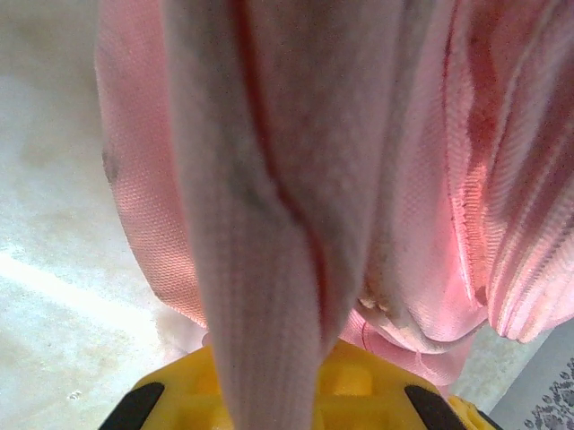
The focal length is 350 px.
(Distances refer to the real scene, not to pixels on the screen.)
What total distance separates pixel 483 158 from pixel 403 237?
0.034 meters

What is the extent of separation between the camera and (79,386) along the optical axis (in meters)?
0.156

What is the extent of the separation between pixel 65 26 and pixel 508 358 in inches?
27.38

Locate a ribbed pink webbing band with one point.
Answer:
[260, 269]

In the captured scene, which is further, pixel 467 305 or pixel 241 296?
pixel 467 305

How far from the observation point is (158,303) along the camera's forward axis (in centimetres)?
16.2

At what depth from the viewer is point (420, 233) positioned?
104 millimetres

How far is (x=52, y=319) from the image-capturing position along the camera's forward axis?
13.8 centimetres

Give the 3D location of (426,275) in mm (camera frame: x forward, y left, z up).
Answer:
(112, -46, -18)

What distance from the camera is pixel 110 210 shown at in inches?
5.28

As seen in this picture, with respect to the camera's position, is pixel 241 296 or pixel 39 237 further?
pixel 39 237

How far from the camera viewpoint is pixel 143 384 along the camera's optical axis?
0.064 m

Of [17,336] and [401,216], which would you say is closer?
[401,216]

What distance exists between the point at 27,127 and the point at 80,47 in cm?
3.0

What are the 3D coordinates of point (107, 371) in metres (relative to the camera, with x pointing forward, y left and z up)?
(0.161, 0.080, -0.071)

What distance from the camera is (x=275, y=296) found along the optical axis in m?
0.062

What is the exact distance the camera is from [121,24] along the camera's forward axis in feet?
0.297

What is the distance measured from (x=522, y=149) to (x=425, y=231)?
35 millimetres
